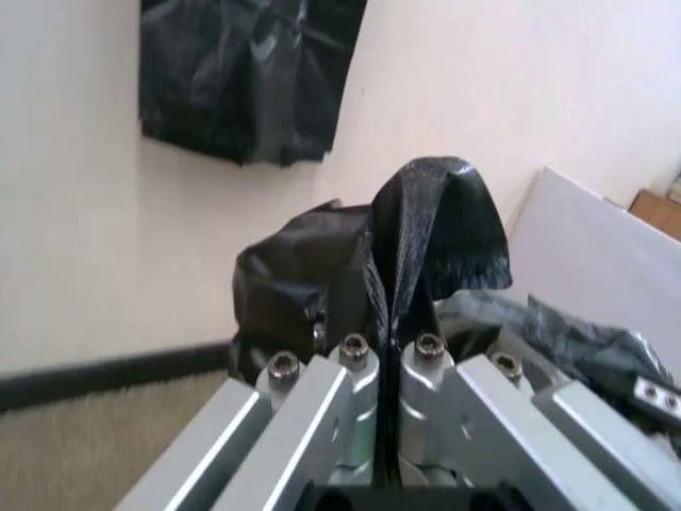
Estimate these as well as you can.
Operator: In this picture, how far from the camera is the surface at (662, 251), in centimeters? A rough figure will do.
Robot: 77 cm
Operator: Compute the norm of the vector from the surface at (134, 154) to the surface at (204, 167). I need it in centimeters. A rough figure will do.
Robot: 9 cm
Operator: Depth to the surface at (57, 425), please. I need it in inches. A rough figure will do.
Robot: 20 in
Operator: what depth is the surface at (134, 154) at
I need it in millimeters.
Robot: 437 mm
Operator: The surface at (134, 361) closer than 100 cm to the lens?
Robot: Yes
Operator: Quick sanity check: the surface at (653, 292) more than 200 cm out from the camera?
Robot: No
